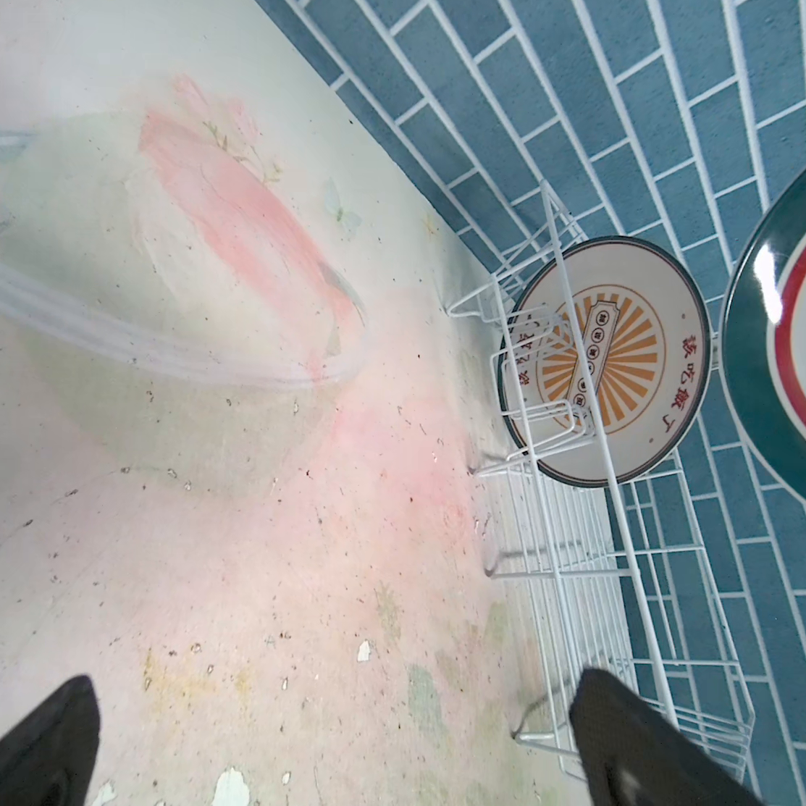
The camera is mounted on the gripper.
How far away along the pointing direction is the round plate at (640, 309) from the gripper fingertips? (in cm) 30.4
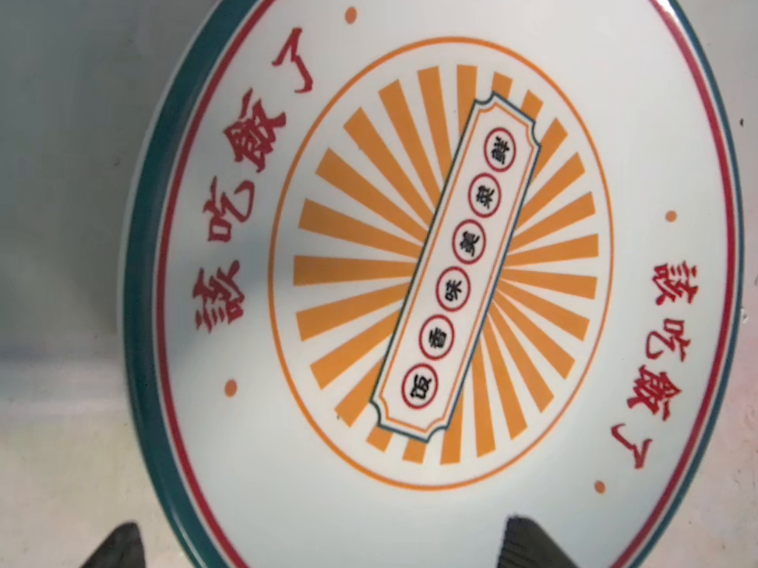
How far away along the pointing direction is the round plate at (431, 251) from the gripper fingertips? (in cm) 7.6
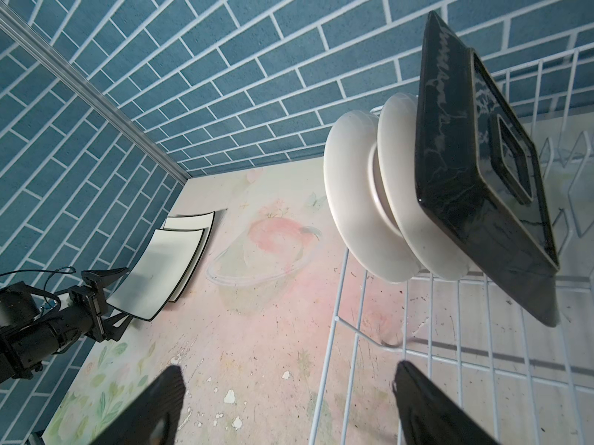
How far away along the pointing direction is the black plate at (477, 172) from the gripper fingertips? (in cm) 10.0
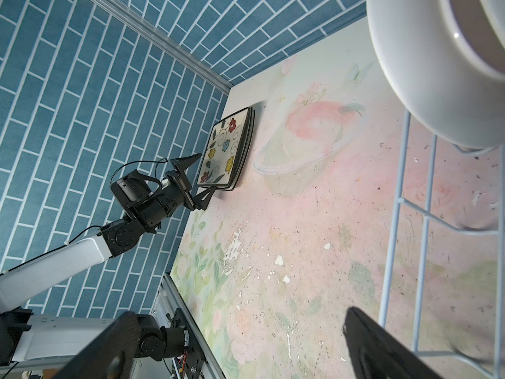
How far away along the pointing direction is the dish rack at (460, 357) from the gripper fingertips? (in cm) 5.4
